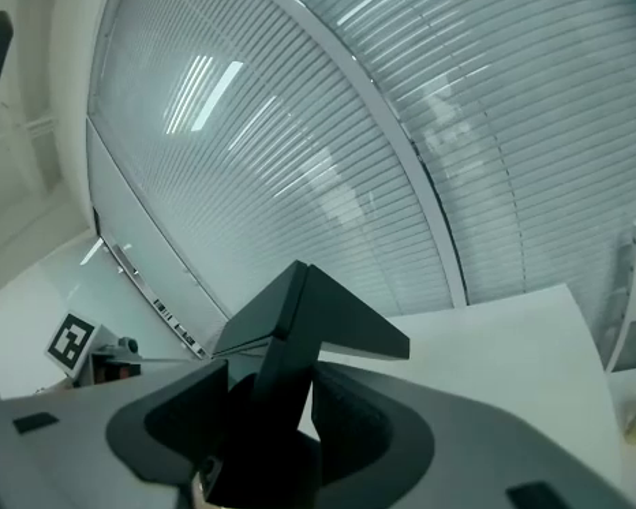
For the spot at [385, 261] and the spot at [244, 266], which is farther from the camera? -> spot at [244, 266]
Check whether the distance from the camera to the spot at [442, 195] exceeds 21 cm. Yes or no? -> yes
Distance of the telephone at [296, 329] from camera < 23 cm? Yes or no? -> yes
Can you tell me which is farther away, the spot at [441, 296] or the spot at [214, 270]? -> spot at [214, 270]
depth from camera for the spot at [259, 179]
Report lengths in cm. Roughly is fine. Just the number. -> 54
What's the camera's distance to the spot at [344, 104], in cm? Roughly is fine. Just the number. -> 38
